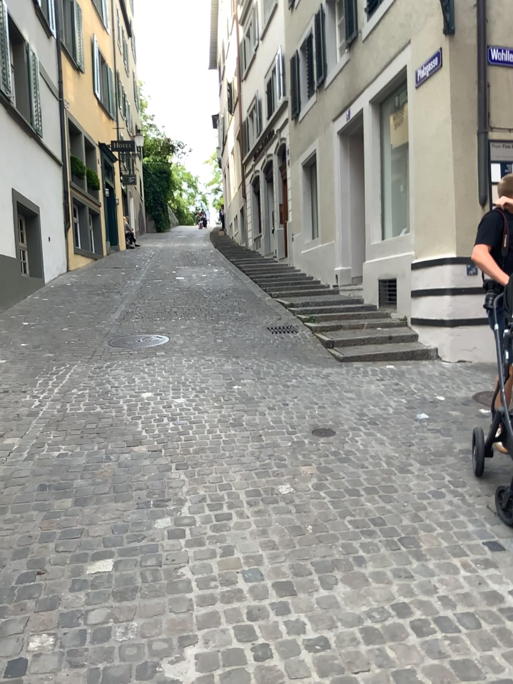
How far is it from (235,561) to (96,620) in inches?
25.2

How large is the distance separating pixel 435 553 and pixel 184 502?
4.24ft

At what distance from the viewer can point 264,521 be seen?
2.86m

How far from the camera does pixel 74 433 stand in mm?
4020

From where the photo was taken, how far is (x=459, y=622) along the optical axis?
6.97 feet

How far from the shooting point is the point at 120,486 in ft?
10.6

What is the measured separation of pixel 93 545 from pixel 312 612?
3.53 ft

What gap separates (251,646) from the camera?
199 centimetres

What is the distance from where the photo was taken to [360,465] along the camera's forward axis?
3.51 metres

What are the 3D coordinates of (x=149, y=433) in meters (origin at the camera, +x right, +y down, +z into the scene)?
(-0.75, 0.70, 4.03)

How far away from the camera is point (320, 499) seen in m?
3.07

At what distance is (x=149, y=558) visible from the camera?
8.30 feet

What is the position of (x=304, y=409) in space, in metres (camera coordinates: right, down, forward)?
(0.39, 0.60, 4.55)

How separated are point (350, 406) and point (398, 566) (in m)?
2.19

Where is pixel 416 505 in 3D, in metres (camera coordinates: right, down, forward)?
(0.85, 0.90, 3.00)

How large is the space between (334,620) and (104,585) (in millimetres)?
944

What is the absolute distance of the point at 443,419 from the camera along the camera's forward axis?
13.9ft
